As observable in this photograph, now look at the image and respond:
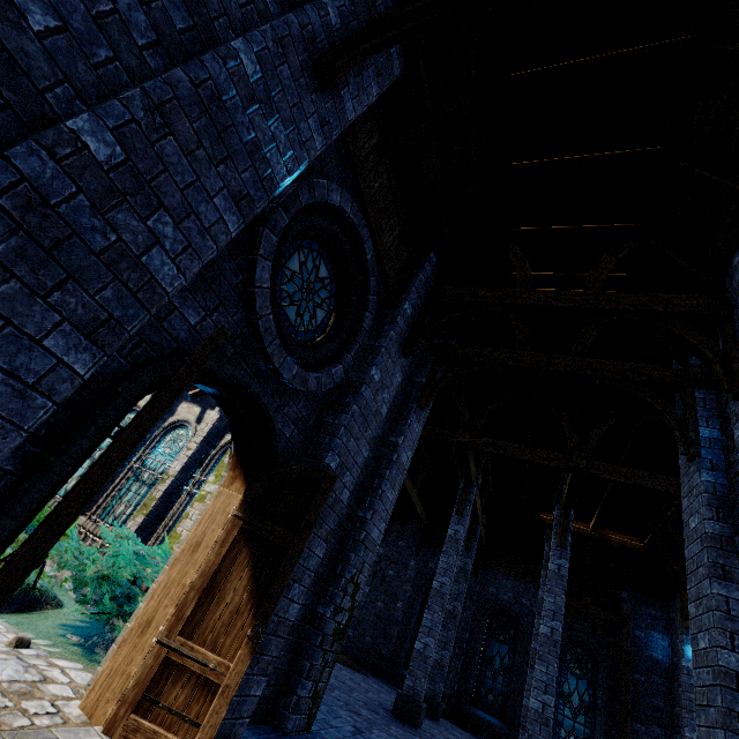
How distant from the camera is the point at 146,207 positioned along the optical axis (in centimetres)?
234

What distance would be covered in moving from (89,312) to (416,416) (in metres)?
6.09

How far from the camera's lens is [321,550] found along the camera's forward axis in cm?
487

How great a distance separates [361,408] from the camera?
17.5ft

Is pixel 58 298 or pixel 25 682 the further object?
pixel 25 682

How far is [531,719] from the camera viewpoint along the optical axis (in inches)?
351

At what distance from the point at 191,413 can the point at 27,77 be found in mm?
13083

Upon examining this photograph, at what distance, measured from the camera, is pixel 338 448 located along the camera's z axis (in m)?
4.91

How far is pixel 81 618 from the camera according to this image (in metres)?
5.89

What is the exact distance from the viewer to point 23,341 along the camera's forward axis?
6.24 feet

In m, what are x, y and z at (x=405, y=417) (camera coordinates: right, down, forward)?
(0.72, 0.95, 7.34)

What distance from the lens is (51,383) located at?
2.03 meters

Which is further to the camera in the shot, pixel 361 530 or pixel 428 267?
pixel 428 267

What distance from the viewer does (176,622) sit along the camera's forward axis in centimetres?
335

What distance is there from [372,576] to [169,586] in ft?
58.1

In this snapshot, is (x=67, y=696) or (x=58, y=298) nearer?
(x=58, y=298)

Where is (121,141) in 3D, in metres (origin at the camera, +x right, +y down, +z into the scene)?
(-1.46, -1.34, 2.17)

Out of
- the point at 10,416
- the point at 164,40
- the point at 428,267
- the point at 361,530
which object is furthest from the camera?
the point at 428,267

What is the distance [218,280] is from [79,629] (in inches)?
226

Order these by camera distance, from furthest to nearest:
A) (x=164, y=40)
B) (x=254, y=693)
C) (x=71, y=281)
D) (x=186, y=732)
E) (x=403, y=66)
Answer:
(x=403, y=66)
(x=254, y=693)
(x=186, y=732)
(x=164, y=40)
(x=71, y=281)

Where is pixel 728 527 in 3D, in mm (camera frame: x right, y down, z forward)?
(4696, 2064, 4840)

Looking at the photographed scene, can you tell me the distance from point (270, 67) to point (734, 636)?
751cm

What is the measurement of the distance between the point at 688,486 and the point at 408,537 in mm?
16195
